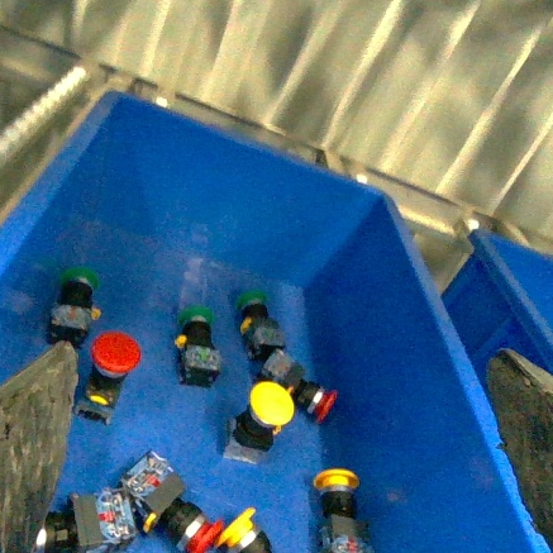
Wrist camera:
<question>Splitting the image down the middle, would the right piece hold less or more of the red button at x=114, y=351 than the left piece?</question>
<answer>less</answer>
<question>If the image were flipped horizontally, which would be further left, the yellow button at x=272, y=404 or the red button at x=114, y=351?</question>
<answer>the yellow button</answer>
